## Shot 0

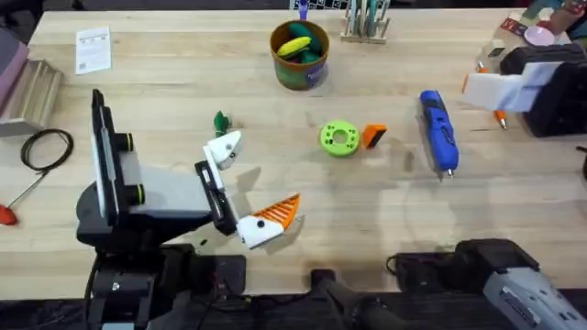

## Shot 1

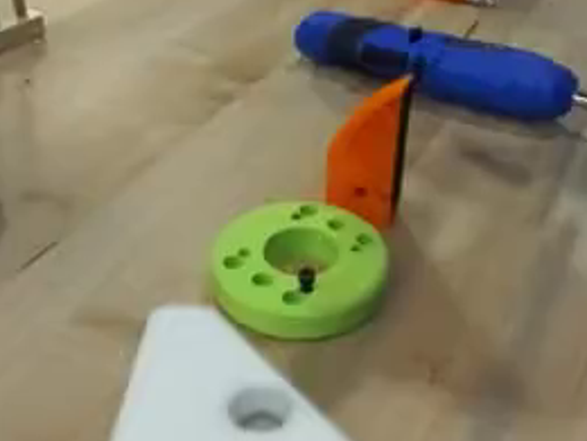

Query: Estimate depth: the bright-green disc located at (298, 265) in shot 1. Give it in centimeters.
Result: 42.8cm from the camera.
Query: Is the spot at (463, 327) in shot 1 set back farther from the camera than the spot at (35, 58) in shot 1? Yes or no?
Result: No.
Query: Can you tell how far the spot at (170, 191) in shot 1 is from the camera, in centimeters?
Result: The spot at (170, 191) in shot 1 sits about 48.5cm away.
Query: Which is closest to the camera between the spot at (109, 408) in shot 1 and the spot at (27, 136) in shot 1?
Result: The spot at (109, 408) in shot 1 is closer.
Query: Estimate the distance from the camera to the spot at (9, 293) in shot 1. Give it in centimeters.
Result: Its depth is about 41.5cm.
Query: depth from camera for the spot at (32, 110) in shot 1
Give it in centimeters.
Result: The camera is 55.4cm from the spot at (32, 110) in shot 1.
